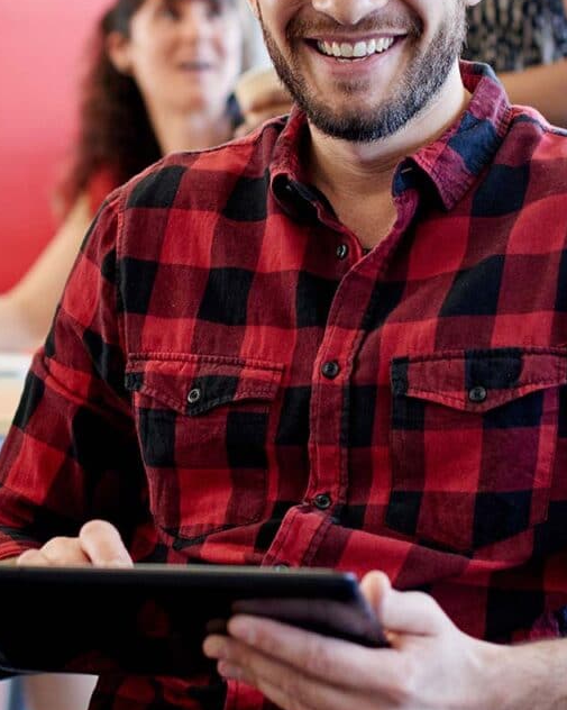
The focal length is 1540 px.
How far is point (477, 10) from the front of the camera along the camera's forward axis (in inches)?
79.0

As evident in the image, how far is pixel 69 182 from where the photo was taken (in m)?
3.23

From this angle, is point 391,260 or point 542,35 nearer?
point 391,260

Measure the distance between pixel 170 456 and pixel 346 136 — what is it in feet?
1.02

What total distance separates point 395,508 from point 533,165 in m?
0.30

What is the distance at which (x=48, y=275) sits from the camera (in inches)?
126

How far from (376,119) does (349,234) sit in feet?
0.32

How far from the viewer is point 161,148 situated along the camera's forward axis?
3.15 m

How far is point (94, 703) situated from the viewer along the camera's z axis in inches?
52.0

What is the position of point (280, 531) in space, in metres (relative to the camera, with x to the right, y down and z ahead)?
(0.00, 0.14, 1.22)

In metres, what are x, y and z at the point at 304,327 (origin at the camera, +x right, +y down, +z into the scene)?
(0.02, -0.02, 1.28)

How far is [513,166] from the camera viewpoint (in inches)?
49.8

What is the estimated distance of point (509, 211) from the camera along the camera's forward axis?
1.24 m

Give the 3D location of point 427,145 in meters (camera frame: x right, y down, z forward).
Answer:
(0.12, -0.18, 1.30)

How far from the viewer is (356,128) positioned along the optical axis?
1.29m

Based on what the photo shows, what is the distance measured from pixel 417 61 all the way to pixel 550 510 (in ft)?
1.28

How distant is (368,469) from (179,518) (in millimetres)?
184

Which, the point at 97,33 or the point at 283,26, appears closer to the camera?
the point at 283,26

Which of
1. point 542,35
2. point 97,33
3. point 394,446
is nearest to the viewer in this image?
point 394,446

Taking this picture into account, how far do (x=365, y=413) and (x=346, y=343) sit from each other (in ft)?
0.20

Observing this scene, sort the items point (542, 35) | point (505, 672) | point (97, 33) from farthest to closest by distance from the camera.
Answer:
point (97, 33), point (542, 35), point (505, 672)

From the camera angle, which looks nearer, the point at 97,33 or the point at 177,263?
the point at 177,263

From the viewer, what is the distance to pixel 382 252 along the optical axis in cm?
125
